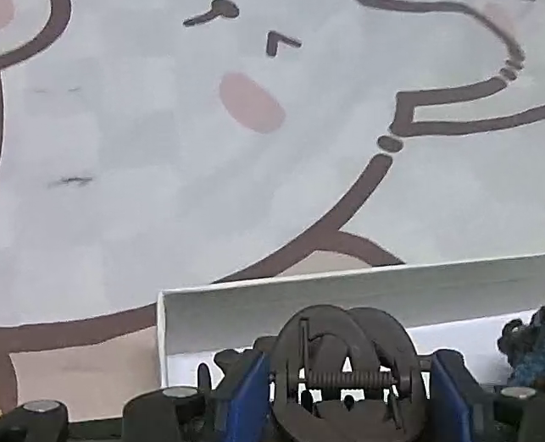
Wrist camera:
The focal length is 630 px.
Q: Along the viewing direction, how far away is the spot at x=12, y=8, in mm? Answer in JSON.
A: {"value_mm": 325}
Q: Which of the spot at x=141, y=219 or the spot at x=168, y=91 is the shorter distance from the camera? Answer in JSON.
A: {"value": "spot at x=141, y=219"}
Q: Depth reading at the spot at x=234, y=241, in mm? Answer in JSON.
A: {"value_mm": 284}
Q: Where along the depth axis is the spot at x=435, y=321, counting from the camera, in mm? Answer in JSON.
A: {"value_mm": 269}
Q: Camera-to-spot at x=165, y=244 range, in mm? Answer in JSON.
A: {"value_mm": 275}
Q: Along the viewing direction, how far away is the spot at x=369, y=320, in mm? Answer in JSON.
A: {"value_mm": 150}
